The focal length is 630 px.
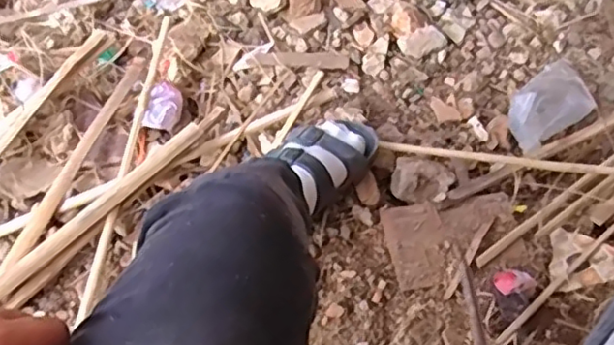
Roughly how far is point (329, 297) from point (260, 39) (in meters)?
0.486

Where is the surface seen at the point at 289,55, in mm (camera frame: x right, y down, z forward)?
(-31, -199, 1073)

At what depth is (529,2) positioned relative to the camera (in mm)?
1210

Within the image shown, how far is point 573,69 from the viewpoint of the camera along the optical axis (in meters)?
1.128

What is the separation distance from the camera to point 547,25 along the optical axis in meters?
1.176

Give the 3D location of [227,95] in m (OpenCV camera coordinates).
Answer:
(-0.131, -0.126, 1.028)

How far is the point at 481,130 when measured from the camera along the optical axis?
3.338 ft

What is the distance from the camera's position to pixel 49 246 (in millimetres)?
811

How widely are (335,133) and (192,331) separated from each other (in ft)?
1.807

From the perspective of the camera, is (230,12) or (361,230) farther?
(230,12)

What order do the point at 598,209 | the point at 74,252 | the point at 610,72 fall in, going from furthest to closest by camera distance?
the point at 610,72
the point at 598,209
the point at 74,252

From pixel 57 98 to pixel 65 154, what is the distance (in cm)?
9.6

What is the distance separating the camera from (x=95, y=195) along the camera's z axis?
87.0cm

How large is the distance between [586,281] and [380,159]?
0.332 metres

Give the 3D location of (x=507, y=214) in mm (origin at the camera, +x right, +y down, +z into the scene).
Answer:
(292, 61, 915)

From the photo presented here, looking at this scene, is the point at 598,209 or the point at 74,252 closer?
the point at 74,252

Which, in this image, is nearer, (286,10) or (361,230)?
(361,230)

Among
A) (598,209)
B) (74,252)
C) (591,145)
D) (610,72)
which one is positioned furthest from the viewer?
(610,72)

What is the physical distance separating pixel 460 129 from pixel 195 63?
1.471 ft

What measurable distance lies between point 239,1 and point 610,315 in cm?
78.6

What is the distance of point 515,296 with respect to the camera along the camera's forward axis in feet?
2.776

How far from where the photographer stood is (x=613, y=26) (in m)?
1.148

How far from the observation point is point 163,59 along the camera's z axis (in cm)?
100.9
